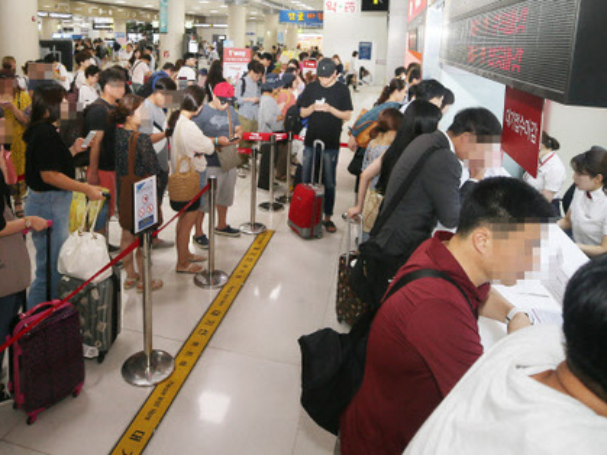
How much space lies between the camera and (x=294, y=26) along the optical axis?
148 feet

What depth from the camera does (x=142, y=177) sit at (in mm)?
4210

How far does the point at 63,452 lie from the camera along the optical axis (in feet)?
9.24

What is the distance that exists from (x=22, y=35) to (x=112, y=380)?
915 centimetres

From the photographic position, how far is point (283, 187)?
8.65m

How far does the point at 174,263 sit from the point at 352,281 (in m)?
2.80

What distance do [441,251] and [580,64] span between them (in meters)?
0.99

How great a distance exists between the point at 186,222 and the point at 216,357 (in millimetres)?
1614

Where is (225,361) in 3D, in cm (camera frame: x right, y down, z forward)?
(-54, 92, 381)

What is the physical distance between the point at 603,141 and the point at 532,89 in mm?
3633

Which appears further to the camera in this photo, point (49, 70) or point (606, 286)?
point (49, 70)

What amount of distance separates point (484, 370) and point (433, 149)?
7.50 ft

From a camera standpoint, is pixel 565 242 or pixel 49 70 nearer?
pixel 565 242

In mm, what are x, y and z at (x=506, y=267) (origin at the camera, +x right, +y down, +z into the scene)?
(589, 117, 1713)

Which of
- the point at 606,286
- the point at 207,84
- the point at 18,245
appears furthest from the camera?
the point at 207,84

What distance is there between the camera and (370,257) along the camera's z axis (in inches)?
123

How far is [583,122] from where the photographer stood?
19.2 feet

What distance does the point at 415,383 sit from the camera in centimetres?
161

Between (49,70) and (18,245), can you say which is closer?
(18,245)

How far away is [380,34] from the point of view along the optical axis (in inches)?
951

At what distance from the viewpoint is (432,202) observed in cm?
332

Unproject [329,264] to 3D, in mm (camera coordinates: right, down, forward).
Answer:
(252, 374, 5729)

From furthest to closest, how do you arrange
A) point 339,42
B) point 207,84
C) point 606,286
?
point 339,42
point 207,84
point 606,286
